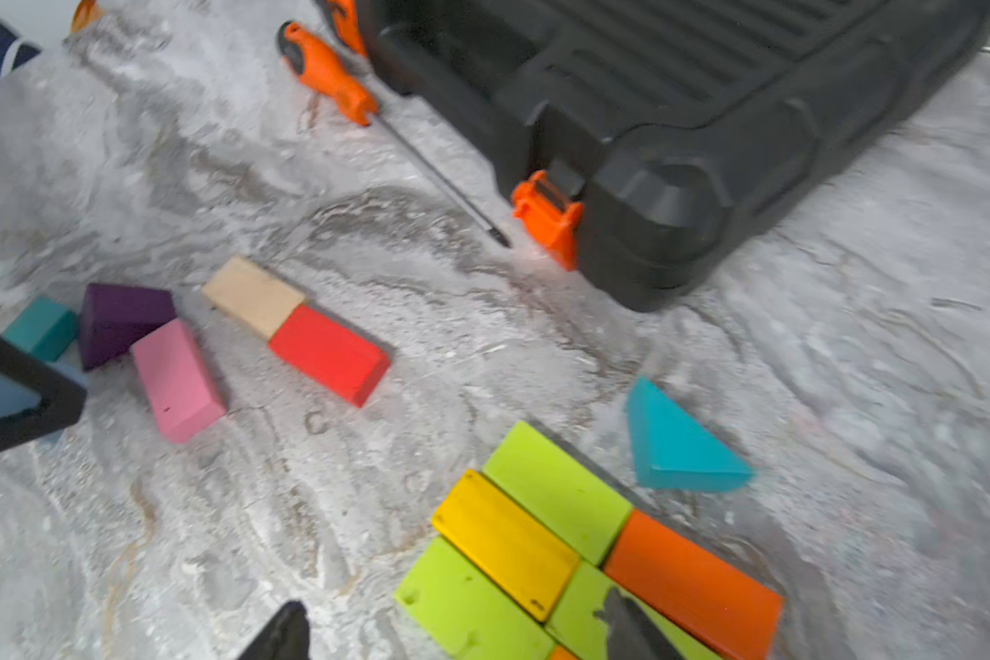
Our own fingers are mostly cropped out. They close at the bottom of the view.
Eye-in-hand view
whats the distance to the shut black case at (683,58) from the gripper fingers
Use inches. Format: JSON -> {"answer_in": 10.0}
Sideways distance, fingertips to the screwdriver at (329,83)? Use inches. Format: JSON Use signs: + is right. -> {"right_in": -3.9}
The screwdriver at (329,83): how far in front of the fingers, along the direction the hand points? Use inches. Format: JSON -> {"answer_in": 12.8}
